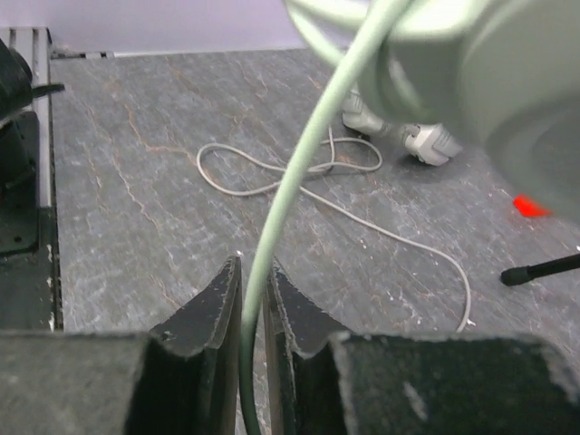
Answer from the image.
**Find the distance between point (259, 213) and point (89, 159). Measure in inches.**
approx. 7.8 in

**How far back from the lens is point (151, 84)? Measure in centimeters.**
approx. 52.4 cm

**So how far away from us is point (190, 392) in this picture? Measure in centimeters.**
approx. 4.9 cm

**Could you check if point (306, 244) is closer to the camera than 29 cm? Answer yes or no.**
no

